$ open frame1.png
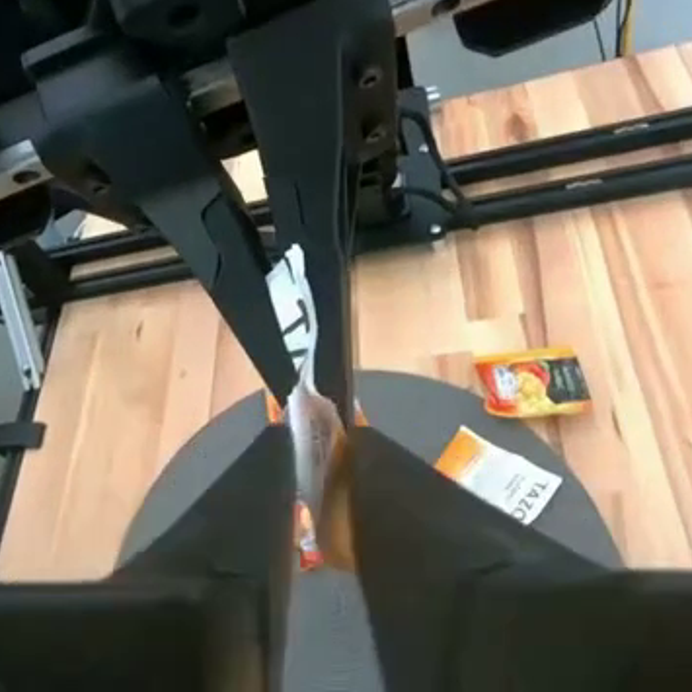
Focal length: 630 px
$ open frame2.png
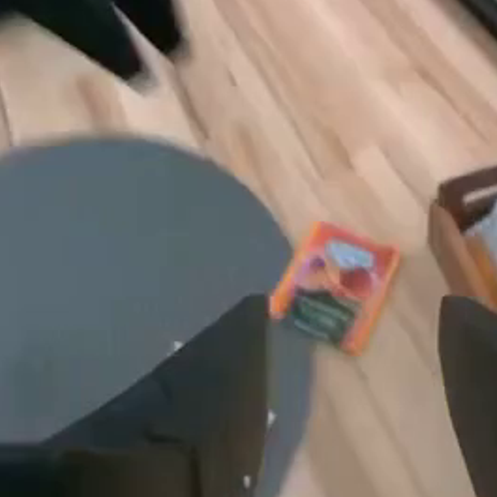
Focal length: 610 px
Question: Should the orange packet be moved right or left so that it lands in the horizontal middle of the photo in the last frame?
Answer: left

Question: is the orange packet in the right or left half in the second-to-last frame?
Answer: right

